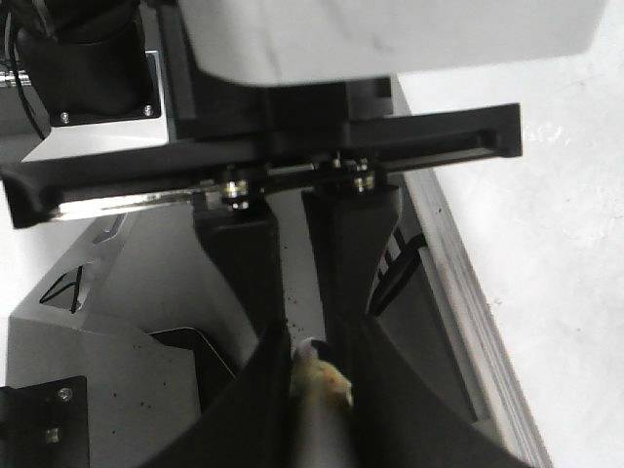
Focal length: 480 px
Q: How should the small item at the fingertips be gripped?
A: Gently, with light, even pressure.
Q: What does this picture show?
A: A black two-fingered gripper is seen up close, with a small, blurry, yellowish item at its fingertips and grey and white surfaces behind it.
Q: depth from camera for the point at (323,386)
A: The point at (323,386) sits about 9.5cm away.
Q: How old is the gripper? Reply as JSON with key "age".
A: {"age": "can't tell from the photo"}
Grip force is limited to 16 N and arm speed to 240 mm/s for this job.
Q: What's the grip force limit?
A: The grip force limit is 16 N.
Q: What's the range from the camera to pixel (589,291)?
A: Around 24.0cm.
